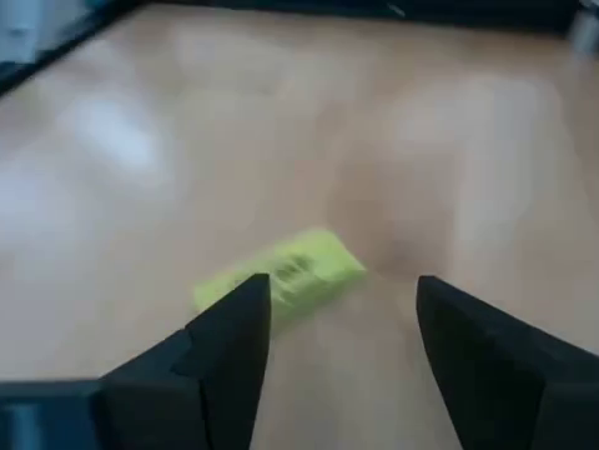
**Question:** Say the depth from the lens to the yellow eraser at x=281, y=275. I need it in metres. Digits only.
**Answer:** 0.12

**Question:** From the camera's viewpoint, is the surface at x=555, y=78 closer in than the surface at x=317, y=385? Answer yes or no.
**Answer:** no

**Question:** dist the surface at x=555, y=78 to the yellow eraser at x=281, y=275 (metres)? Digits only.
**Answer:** 0.17

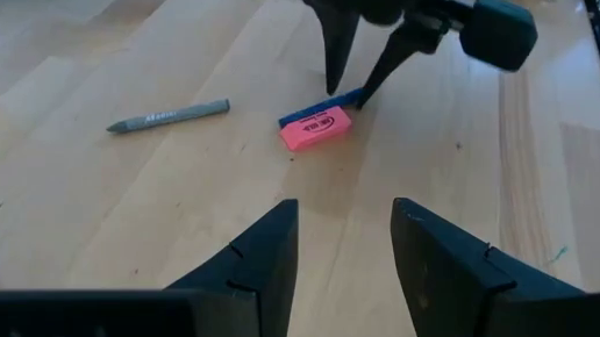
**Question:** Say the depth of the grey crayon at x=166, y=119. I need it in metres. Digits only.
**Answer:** 0.28

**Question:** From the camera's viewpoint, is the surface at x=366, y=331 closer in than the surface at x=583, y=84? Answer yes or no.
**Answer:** yes

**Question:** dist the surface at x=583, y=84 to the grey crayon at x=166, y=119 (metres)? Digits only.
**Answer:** 0.36

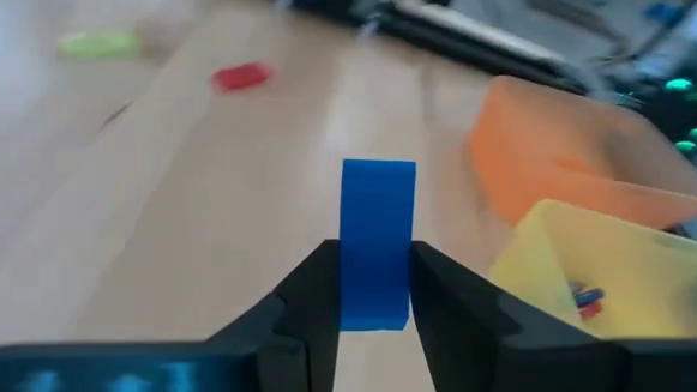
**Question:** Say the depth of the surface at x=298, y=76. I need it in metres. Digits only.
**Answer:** 0.37

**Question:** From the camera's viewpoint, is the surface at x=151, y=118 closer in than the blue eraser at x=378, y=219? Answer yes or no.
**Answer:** no

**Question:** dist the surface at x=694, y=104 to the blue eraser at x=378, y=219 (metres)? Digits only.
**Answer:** 3.31

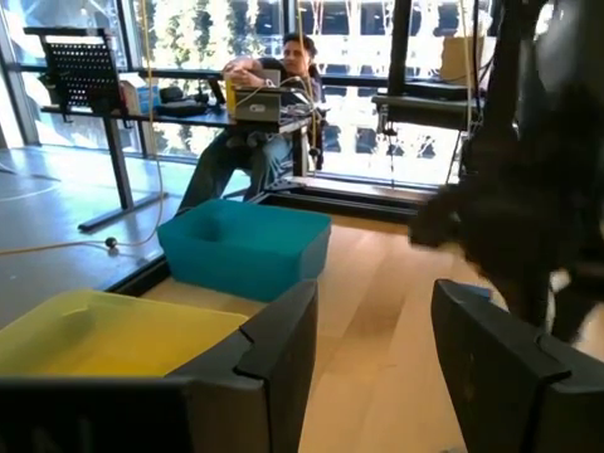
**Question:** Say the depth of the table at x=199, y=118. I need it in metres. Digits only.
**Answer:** 2.30

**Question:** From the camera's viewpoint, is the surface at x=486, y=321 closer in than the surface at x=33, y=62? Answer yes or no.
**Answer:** yes

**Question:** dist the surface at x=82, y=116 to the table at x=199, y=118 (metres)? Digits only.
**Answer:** 0.69

